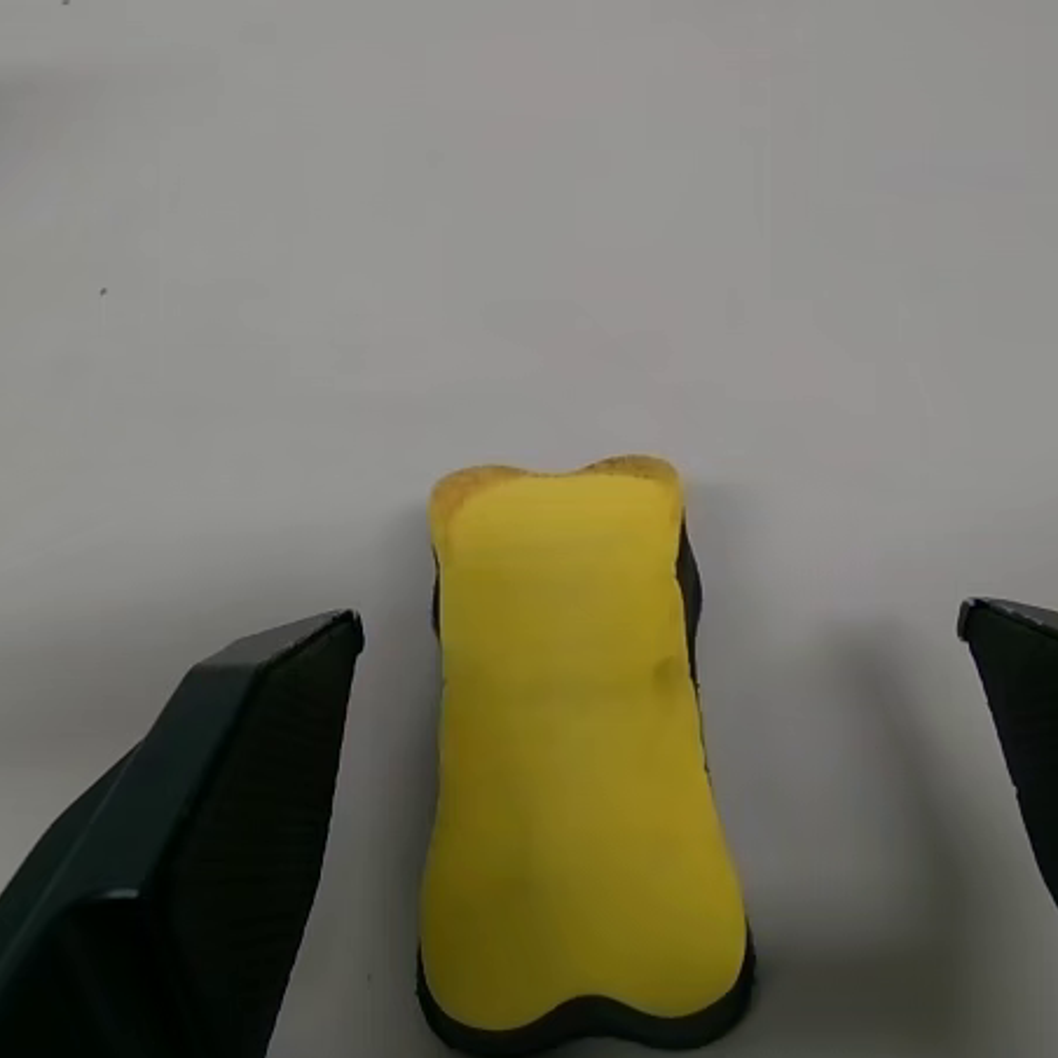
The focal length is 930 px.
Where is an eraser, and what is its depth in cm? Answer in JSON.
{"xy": [579, 752], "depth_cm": 10.4}
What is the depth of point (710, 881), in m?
0.098
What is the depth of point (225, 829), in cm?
6.7
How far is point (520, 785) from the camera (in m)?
0.103
